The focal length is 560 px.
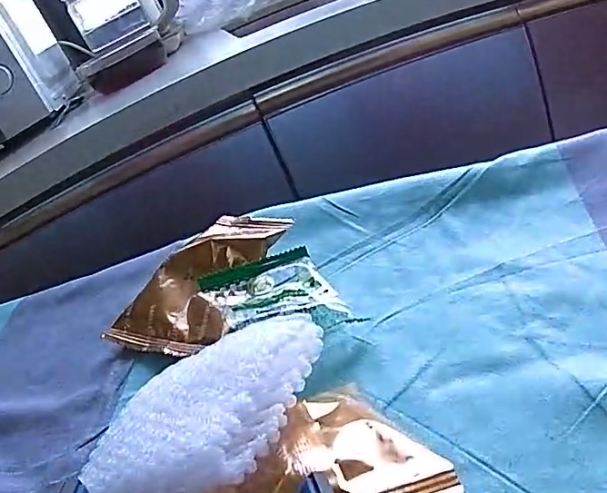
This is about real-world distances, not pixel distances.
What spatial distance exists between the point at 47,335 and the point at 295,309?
8.41 inches

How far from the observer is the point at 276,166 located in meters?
0.631

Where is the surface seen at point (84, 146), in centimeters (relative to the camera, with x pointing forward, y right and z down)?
(57.6, -23.4, -11.7)

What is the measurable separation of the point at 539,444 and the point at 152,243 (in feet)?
1.767

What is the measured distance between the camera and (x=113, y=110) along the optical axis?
1.938 ft

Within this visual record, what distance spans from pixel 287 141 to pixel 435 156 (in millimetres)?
179

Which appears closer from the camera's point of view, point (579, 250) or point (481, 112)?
point (579, 250)

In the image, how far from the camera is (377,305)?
0.270m

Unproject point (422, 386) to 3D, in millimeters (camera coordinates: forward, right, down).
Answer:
(216, 49, 54)

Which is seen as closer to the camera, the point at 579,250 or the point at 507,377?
the point at 507,377

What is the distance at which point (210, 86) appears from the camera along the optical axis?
57.9 centimetres

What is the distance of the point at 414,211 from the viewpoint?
32.3 cm

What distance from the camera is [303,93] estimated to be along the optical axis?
600 mm

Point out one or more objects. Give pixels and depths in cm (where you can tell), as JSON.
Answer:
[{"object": "green-white wrapper", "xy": [270, 281], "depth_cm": 29.1}, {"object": "white foam net", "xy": [214, 418]}, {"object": "gold wrapper", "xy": [187, 298], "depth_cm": 31.5}]

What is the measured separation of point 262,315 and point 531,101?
1.754 feet

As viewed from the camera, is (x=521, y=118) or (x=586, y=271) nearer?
(x=586, y=271)

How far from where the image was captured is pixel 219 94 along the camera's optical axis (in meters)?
0.585

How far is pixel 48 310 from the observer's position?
40.3 centimetres
